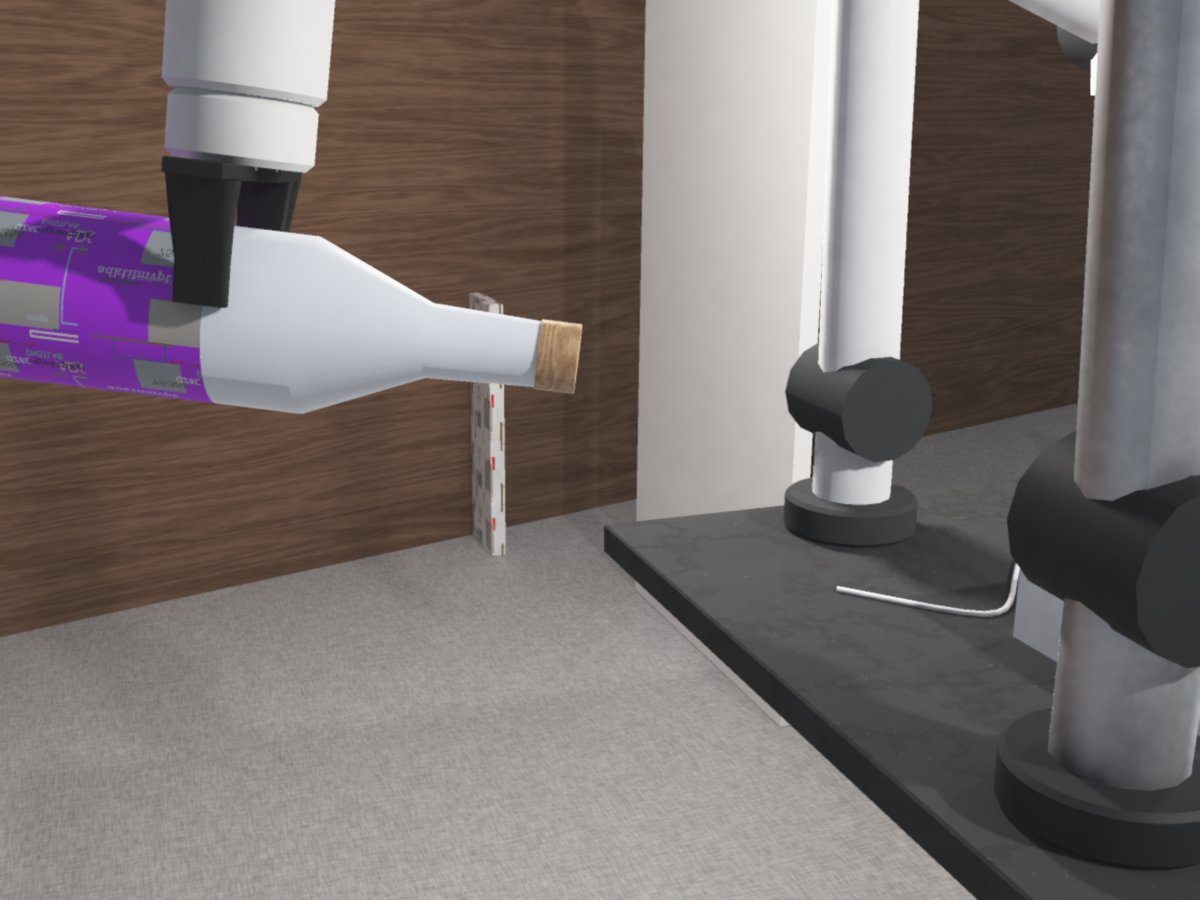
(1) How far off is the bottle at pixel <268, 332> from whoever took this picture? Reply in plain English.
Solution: 0.53 m from the camera.
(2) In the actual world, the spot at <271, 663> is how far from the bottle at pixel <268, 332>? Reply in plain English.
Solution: Somewhere around 2.73 m.
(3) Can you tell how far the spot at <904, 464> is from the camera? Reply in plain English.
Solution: The camera is 4.80 m from the spot at <904, 464>.
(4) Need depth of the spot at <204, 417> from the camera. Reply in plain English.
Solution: About 3.44 m from the camera.
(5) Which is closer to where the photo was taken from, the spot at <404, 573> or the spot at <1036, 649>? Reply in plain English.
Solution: The spot at <1036, 649> is closer.
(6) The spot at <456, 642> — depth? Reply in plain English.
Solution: 3.25 m from the camera.
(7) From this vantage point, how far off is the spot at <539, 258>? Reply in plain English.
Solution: I'd estimate 3.94 m.
